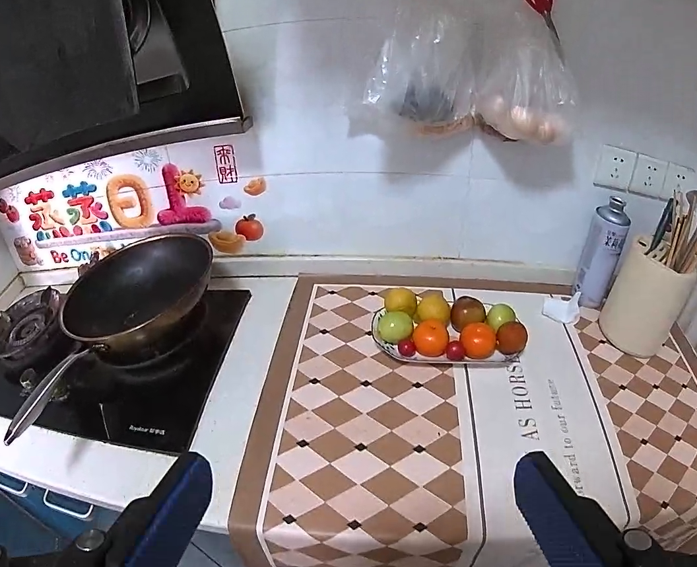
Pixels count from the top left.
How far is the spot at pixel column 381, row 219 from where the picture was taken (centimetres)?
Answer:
I'd estimate 82.1 cm.
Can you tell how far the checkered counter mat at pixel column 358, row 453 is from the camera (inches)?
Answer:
The depth is 21.0 in.
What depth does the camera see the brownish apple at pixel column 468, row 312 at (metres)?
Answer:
Somewhere near 0.689 m.
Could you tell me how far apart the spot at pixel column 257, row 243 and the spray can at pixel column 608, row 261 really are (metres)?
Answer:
I get 0.750 m.
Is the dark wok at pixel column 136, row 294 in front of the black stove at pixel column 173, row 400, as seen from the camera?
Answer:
No.
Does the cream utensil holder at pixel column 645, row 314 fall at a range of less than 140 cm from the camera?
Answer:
Yes.
